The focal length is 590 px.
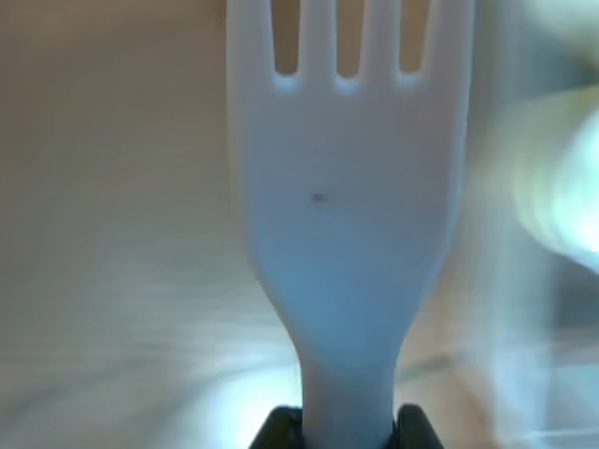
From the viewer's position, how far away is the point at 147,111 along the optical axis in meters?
0.307

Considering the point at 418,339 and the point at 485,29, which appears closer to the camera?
the point at 485,29

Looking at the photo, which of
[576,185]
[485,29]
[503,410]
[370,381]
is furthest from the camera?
[503,410]

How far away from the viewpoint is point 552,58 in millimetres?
331

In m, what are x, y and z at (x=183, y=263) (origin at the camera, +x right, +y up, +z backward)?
(-0.062, -0.021, -0.324)

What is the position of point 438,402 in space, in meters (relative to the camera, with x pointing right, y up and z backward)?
(0.088, -0.112, -0.363)

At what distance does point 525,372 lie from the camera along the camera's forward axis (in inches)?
14.45

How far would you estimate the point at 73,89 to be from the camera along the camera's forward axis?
0.300 metres

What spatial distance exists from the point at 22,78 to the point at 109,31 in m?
0.048

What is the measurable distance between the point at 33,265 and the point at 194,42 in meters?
0.142

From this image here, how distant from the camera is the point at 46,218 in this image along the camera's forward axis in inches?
12.20

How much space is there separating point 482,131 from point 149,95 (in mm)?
184

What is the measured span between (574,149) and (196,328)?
0.707 feet

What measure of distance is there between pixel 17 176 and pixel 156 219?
0.071 meters

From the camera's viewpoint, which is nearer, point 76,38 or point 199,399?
point 76,38

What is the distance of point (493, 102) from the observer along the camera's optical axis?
1.087 feet

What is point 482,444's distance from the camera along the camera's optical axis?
372 mm

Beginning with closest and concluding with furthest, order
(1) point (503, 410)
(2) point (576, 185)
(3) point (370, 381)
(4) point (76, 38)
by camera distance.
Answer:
(3) point (370, 381) → (2) point (576, 185) → (4) point (76, 38) → (1) point (503, 410)

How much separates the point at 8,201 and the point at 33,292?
49 mm

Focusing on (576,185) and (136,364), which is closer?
(576,185)

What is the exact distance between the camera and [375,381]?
3.47 inches

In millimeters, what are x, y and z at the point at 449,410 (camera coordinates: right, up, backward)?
(95, -117, -364)

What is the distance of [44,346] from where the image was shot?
322 millimetres
